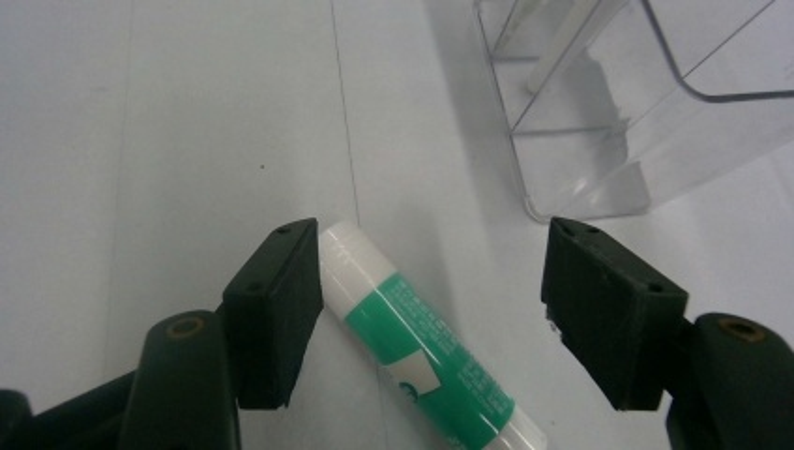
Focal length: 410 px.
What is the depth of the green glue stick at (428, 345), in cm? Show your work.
Real size ≈ 2.3 cm
Edge pixels: (394, 376), (448, 328)
Apparent size = √((448 − 394)² + (376 − 328)²) = 72 px
Distance from the camera = focal length × real size ÷ apparent size = 410 × 2.3 ÷ 72 = 13.1 cm
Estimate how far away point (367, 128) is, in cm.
17.6
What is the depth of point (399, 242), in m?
0.161
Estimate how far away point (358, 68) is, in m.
0.186
